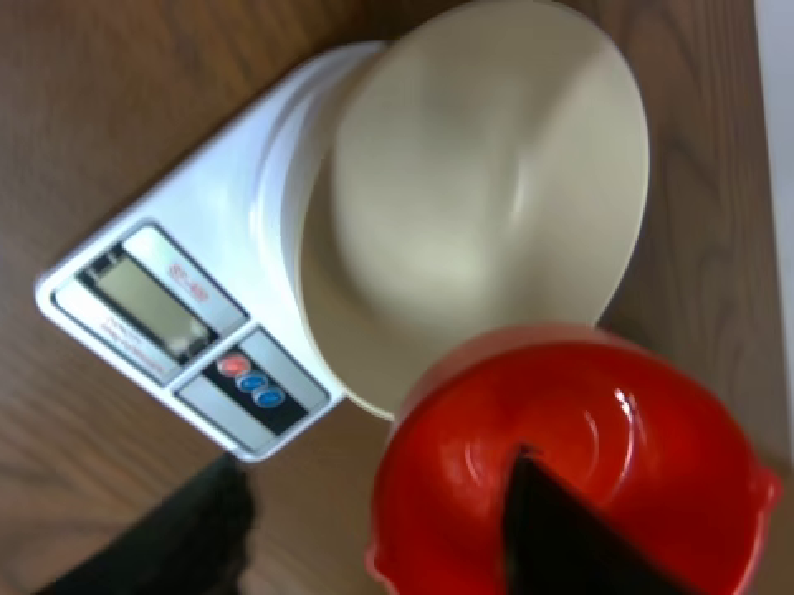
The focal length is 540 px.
Relative to my gripper, is the scale near (169, 291) on the left or the right? Left.
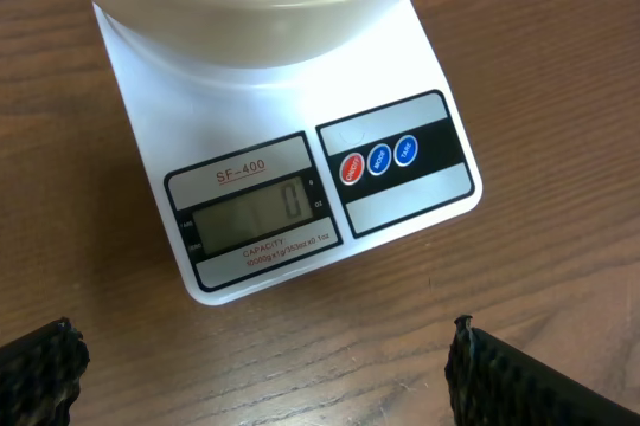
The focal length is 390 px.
Relative to my gripper, is the white scale near (307, 155) on the left or the right? Right.
